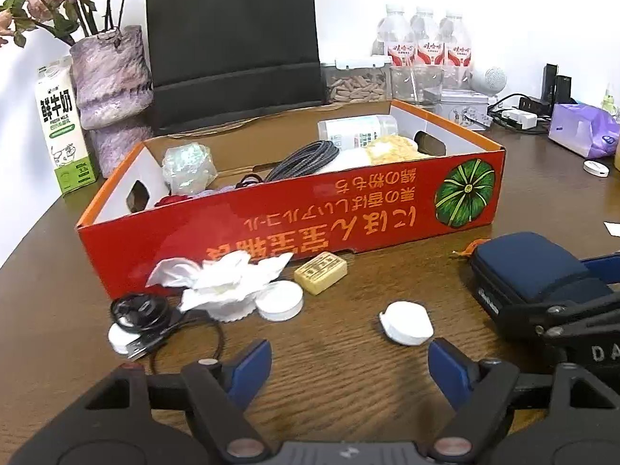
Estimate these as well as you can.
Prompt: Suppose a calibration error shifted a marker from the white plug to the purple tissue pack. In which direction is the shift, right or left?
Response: Right

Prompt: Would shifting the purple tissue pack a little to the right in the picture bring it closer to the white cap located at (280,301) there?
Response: No

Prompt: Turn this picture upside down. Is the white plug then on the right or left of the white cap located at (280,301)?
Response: Left

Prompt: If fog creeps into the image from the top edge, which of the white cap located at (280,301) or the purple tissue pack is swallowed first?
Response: The purple tissue pack

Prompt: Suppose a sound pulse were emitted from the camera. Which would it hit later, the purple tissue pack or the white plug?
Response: The purple tissue pack

